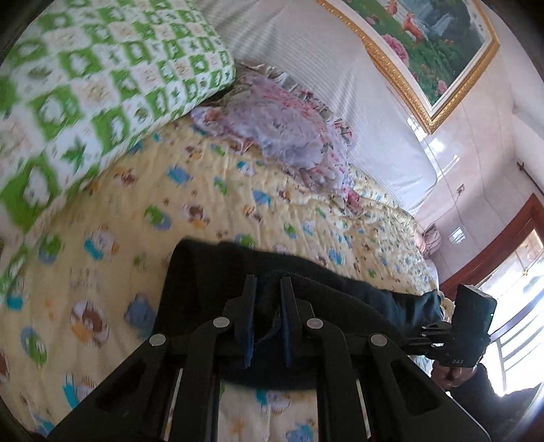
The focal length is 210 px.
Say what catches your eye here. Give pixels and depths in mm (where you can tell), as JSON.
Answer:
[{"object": "black pants", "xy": [211, 282]}, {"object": "floral pillow", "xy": [282, 136], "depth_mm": 400}, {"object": "striped white headboard", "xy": [340, 68], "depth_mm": 425}]

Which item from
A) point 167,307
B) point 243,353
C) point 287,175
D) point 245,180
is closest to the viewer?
point 243,353

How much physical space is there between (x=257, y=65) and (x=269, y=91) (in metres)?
0.106

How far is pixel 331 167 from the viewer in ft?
1.511

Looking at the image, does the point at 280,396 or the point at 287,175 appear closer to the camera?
the point at 280,396

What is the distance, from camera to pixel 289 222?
31.4 centimetres

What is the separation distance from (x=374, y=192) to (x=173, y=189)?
0.713 m

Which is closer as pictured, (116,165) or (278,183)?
(116,165)

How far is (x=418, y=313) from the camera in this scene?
1.049 feet

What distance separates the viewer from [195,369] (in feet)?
0.168

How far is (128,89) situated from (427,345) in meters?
0.468

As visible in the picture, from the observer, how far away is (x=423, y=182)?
829 mm

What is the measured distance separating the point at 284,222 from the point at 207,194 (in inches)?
4.70

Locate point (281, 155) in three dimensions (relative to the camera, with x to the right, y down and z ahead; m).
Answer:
(0.029, -0.149, 0.417)

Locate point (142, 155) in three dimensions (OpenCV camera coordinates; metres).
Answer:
(-0.151, -0.088, 0.211)

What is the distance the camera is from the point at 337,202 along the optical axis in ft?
1.535

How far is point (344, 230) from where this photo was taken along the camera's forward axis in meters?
0.417

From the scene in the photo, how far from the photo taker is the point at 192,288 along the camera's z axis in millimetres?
139
